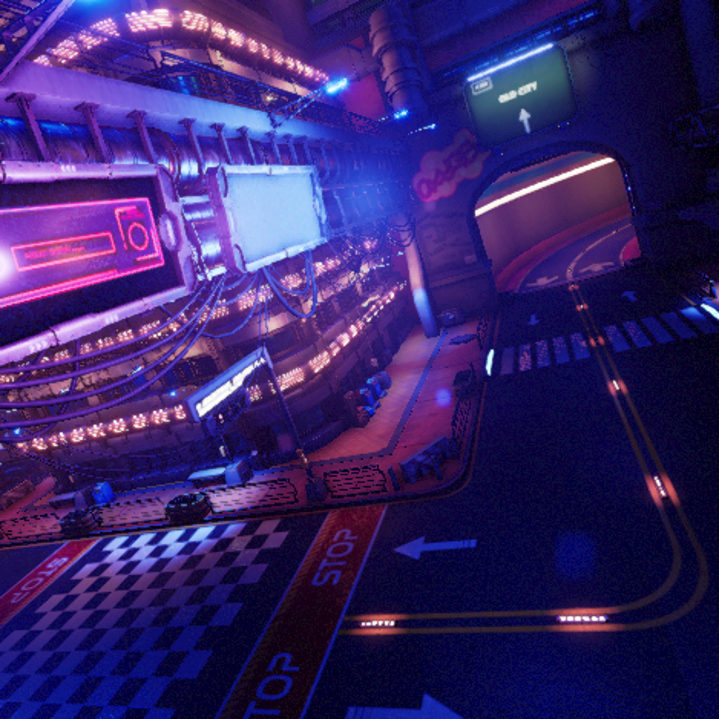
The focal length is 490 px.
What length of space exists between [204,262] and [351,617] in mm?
11528

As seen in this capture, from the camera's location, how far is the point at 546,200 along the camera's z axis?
6227 centimetres

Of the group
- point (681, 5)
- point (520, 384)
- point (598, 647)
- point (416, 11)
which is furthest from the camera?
point (416, 11)

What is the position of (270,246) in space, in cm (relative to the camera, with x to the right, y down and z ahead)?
(-293, -381, 1596)

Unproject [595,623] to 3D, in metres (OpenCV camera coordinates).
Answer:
(5.82, 6.38, 12.74)

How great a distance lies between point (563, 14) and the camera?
34.5 meters

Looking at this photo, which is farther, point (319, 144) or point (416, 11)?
point (416, 11)

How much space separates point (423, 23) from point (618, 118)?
17.1m

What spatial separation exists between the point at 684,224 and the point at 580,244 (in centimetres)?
2354

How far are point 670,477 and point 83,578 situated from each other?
2456 cm

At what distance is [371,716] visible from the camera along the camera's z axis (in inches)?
498

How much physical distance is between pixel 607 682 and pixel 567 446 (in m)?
9.78

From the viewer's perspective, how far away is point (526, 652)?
12700 millimetres

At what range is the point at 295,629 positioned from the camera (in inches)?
636

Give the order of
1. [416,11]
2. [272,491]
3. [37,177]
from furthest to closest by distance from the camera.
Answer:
[416,11]
[272,491]
[37,177]

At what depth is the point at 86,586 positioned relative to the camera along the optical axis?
75.4 feet

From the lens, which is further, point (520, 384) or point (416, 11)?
point (416, 11)

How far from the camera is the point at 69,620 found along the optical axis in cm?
2099

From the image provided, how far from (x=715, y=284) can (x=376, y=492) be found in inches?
1015

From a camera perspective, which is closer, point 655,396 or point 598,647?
point 598,647

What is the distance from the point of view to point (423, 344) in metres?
39.9

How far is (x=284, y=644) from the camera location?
51.6ft

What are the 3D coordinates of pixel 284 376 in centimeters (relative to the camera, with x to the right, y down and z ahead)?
(-388, 74, 2587)
